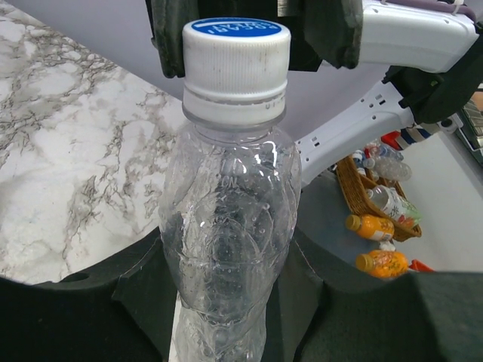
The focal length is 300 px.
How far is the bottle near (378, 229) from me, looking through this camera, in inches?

roughly 30.3 in

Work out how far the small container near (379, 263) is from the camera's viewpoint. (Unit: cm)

roughly 69.7 cm

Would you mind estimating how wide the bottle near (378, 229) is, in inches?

roughly 2.3 in

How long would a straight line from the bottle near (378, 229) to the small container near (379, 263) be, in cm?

roughly 10.4 cm

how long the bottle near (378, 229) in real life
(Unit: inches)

roughly 5.2 in

